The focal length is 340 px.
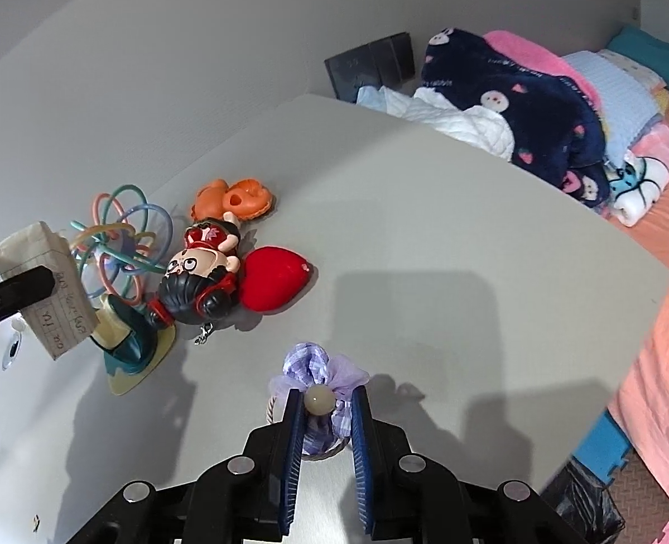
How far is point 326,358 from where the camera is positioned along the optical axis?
0.393ft

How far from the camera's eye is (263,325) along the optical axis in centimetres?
22.3

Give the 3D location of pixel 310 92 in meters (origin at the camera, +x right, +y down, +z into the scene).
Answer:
(-0.035, -0.275, 0.470)

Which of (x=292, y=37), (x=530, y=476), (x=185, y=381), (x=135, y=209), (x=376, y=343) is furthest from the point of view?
(x=292, y=37)

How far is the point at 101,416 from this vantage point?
214 millimetres

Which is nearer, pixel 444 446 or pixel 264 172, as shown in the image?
pixel 444 446

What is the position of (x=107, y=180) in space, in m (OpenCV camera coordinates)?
(-0.294, -0.129, 0.367)

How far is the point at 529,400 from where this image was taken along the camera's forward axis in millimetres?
146

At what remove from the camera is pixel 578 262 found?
18.4cm

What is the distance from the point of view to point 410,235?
0.236 m

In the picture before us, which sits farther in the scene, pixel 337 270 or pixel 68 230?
pixel 68 230

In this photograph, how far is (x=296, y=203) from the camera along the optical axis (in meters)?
0.296

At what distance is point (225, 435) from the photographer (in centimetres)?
18.1

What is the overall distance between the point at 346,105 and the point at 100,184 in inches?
13.11

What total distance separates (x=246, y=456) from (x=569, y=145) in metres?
0.460

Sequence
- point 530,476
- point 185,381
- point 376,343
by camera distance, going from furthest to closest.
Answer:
point 185,381 > point 376,343 > point 530,476

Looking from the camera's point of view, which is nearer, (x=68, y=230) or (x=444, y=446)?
(x=444, y=446)

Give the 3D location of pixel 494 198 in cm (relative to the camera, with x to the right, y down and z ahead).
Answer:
(12.1, -5.9, 23.8)

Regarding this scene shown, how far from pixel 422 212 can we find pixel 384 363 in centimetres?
12.0

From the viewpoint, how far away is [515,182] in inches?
9.54

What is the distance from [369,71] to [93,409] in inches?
22.78

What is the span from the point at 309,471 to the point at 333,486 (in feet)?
0.050

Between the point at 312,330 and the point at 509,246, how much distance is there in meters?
0.142
